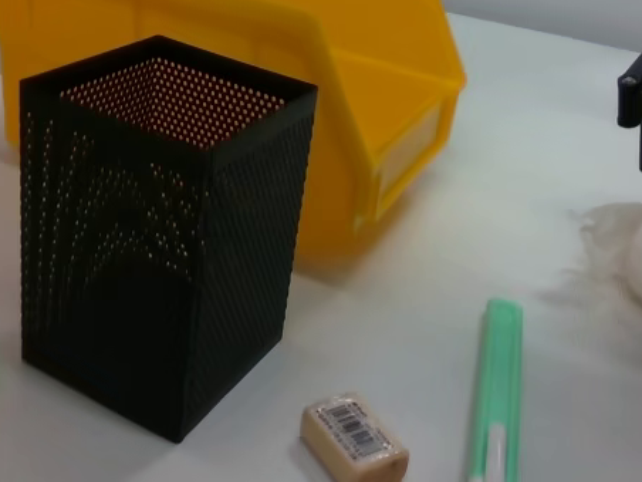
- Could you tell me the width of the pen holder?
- 3.9 inches
